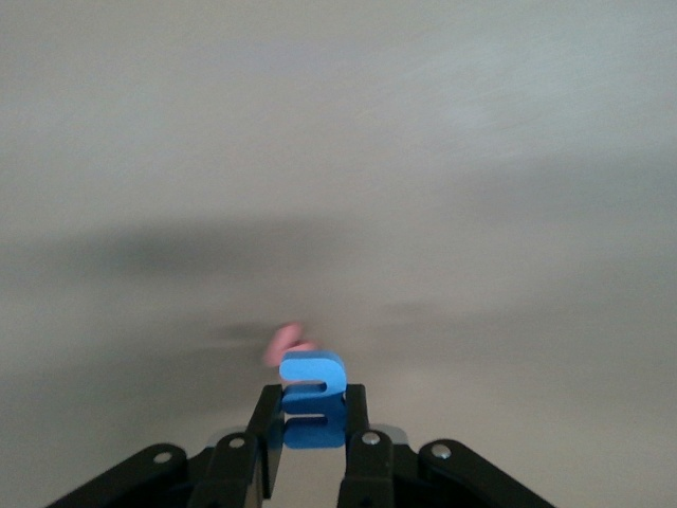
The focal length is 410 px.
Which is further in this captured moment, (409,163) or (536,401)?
(536,401)

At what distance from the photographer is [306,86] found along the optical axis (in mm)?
209

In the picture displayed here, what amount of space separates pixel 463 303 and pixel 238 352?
0.133 metres

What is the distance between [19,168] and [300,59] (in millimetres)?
163

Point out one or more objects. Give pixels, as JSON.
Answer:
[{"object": "blue letter", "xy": [311, 383]}]

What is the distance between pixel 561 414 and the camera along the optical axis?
0.804ft

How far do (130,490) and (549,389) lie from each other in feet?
0.750

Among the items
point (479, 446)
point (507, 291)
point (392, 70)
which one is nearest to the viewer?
point (392, 70)

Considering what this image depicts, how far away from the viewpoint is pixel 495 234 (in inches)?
8.78

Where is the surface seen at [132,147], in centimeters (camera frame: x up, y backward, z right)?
(5.8, -21.7, -11.1)

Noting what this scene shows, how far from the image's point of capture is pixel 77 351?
24.1cm

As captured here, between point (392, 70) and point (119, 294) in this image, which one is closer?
point (392, 70)

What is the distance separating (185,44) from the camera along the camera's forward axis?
8.11 inches

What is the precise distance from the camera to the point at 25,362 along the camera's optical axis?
0.243 meters

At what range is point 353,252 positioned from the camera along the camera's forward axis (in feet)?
0.742

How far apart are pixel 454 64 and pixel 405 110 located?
0.033m

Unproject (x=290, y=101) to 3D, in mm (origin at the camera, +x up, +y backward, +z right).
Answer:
(80, -211, -26)

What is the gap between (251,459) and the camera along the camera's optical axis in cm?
10.8
